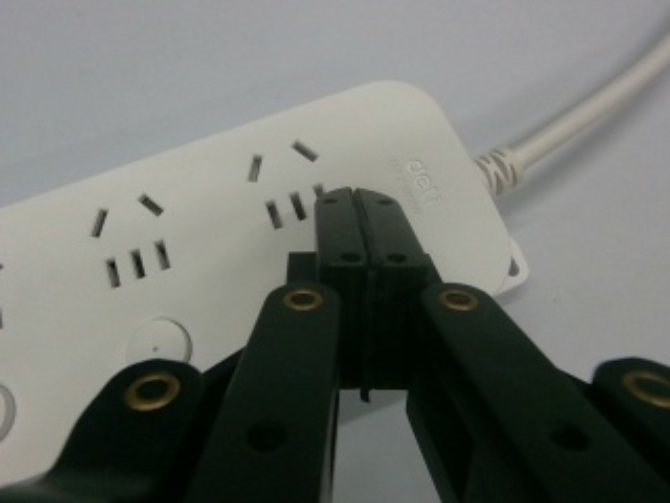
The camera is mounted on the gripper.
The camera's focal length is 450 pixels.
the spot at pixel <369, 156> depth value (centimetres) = 12
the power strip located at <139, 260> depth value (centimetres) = 12
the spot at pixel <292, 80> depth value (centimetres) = 16
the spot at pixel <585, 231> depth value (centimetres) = 14
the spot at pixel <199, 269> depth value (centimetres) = 11
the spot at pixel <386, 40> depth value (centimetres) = 17
